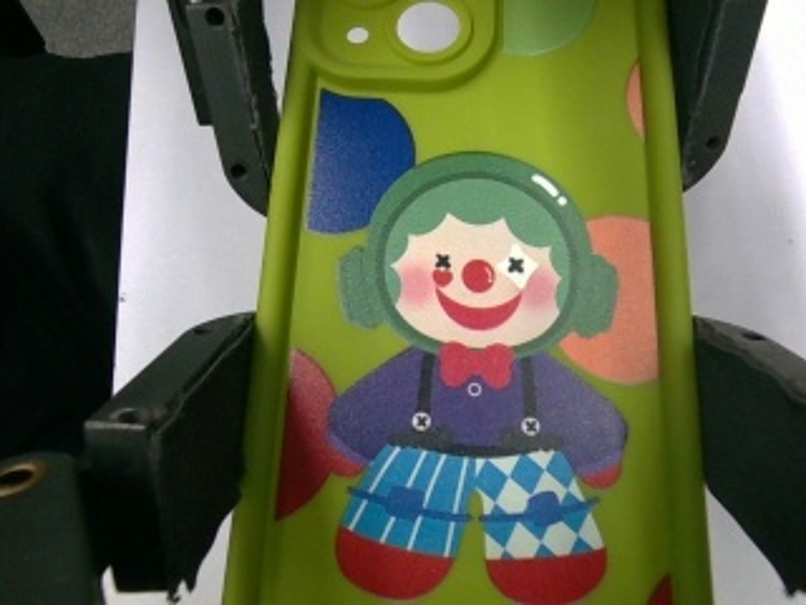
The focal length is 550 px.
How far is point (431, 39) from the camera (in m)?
0.10
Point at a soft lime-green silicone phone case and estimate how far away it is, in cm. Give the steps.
Location: (474, 472)
Edges: (260, 302), (686, 302)
Apparent size = 686 − 260 = 426 px
Physical size ≈ 6.5 cm
Depth = focal length × physical size ÷ apparent size = 550 × 6.5 ÷ 426 = 8.4 cm
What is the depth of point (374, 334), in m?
0.08
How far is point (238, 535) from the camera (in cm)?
7.6
